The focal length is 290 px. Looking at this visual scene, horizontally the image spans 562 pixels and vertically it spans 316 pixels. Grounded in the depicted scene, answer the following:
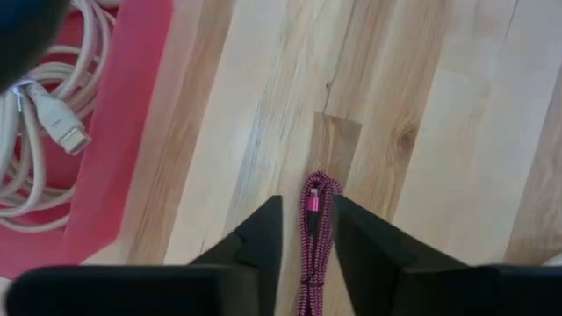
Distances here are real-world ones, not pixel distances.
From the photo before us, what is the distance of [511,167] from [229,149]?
229 mm

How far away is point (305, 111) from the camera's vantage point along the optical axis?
24.2 centimetres

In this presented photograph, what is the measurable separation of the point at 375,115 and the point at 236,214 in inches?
5.69

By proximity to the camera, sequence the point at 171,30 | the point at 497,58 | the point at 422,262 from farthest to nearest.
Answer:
the point at 171,30 > the point at 497,58 > the point at 422,262

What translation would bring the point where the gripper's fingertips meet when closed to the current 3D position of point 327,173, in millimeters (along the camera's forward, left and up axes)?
(129, -27, 9)

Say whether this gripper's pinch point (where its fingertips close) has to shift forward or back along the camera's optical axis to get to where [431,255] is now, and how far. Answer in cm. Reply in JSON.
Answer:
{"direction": "back", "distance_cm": 4.7}

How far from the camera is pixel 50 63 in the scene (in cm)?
24.8

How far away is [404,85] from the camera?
0.763 ft

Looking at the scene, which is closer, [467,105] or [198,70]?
[467,105]

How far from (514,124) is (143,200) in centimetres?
31.8

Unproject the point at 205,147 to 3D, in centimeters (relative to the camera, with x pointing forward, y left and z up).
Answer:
(25.1, 6.8, 1.2)

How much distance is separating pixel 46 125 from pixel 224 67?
13.7cm

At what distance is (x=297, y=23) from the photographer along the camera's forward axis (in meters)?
0.244

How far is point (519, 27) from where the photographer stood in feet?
0.730

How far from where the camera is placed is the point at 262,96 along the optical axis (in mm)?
246

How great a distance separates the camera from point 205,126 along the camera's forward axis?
25.2 centimetres

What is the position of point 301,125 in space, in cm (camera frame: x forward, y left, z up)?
(24.2, -1.6, 3.0)

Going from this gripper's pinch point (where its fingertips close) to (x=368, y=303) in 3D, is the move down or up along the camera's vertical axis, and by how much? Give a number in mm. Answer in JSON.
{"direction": "down", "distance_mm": 18}

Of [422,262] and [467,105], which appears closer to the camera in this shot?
[422,262]

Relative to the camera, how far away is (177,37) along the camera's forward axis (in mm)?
256

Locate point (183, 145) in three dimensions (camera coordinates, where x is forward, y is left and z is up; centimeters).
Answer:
(25.4, 8.9, 1.4)

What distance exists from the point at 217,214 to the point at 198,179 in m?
0.035

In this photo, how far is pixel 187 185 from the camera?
253 mm

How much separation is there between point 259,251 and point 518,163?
24.7 cm

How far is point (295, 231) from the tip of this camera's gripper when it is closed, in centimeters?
13.8

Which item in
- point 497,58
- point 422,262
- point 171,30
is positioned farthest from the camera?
point 171,30
